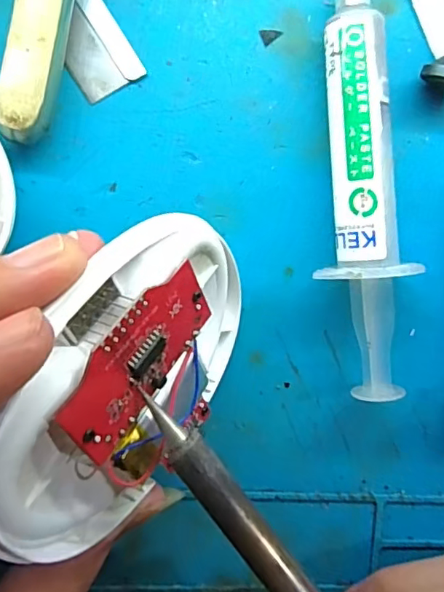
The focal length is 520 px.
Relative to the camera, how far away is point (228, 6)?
153mm

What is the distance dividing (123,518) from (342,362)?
78 mm

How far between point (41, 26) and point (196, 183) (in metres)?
0.059

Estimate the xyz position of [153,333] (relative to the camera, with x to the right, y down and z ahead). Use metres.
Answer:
(-0.015, 0.008, 0.115)

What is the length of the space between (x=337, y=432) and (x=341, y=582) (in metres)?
0.049

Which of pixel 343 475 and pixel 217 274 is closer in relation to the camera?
pixel 217 274

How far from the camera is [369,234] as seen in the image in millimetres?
145

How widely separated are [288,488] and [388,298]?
69 mm

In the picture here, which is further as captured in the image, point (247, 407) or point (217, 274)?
point (247, 407)

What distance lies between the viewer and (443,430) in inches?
6.82

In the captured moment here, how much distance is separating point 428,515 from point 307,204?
0.363 feet

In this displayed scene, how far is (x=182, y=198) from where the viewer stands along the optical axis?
0.158 metres

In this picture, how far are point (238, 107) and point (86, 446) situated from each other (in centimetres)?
10.6

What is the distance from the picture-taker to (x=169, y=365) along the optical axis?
0.405 feet

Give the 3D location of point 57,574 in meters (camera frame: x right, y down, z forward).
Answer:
(-0.039, 0.066, 0.133)

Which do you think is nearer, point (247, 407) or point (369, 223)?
point (369, 223)

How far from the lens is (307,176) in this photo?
16.0 cm

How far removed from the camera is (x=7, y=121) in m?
0.140

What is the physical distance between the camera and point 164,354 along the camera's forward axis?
0.396 ft

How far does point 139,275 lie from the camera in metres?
0.118

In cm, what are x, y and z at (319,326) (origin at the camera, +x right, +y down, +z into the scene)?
(3.1, 1.0, 16.7)
